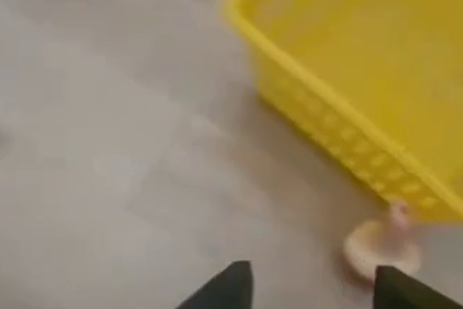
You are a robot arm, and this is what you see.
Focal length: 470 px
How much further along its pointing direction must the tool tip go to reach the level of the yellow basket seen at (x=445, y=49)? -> About 5.3in.
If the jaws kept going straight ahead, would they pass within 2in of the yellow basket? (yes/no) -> No.
